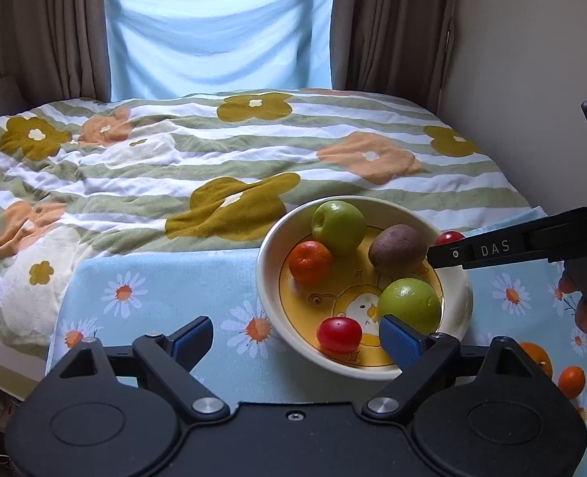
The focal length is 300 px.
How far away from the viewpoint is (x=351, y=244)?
0.276m

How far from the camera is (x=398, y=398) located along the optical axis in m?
0.062

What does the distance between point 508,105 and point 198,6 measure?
4.512ft

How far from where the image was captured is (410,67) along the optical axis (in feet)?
3.911

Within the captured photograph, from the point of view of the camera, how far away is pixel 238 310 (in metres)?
0.257

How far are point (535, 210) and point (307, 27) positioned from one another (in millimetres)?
1310

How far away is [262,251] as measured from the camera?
10.22 inches

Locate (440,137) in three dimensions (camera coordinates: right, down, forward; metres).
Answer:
(0.519, -0.365, 0.918)

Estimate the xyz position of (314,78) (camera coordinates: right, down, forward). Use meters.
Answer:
(0.105, -0.830, 1.382)

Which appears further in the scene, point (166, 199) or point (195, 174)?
point (195, 174)

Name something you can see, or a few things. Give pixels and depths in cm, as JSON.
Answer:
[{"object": "red tomato", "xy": [338, 334], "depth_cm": 21.3}, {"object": "cream bowl", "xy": [262, 273], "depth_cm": 24.4}, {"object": "brown kiwi", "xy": [398, 249], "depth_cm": 26.2}, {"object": "mandarin", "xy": [310, 261], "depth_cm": 25.5}]

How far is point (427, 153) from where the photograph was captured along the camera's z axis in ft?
2.717

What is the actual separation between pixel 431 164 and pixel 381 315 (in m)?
0.716

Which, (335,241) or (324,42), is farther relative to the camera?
(324,42)

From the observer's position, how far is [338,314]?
250mm

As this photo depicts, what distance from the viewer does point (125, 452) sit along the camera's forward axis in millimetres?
39

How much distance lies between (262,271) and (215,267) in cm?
6.9
